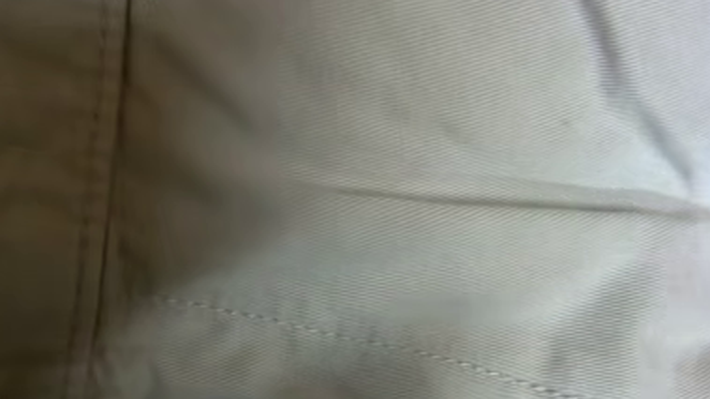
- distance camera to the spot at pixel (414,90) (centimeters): 10.8
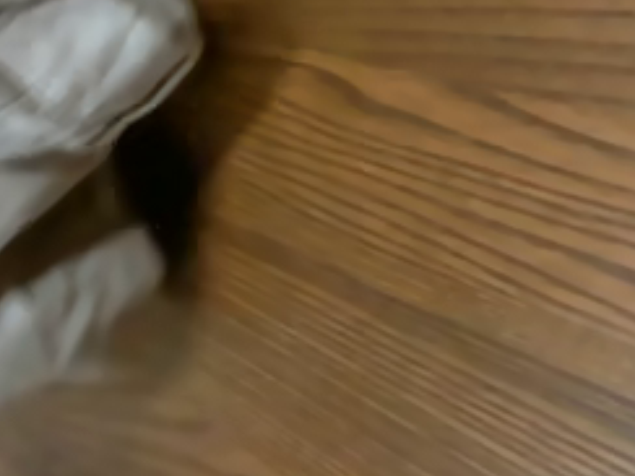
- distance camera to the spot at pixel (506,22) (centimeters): 24.6
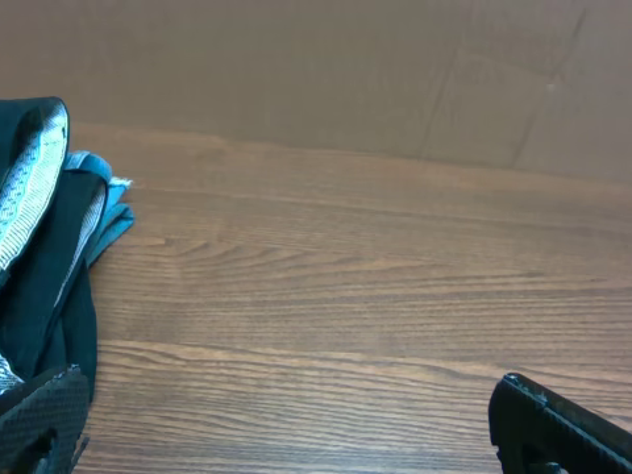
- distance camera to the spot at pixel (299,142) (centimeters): 61.4
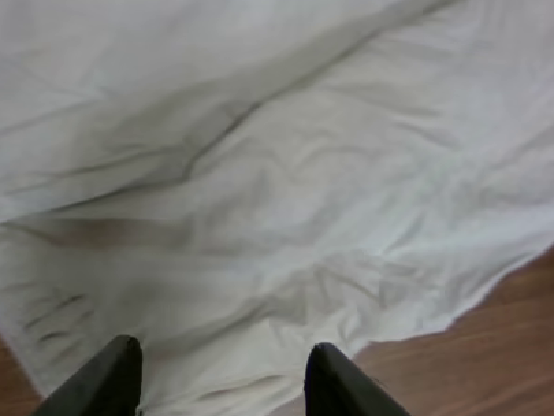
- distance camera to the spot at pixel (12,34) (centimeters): 30.1
